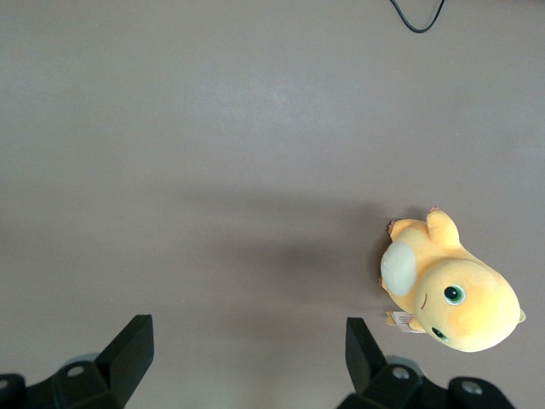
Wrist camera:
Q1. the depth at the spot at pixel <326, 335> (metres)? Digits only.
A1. 0.630

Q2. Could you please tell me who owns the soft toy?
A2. I'm sorry, but I can't tell who owns it from the photo.

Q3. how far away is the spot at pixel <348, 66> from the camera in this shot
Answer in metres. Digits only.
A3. 0.532

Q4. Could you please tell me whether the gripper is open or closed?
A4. It is open.

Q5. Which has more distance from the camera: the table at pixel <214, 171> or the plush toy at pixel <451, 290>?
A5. table

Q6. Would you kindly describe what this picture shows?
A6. A yellow plush toy with green eyes lies on a plain grey surface near two black gripper fingers, with part of a dark cable at the top edge.

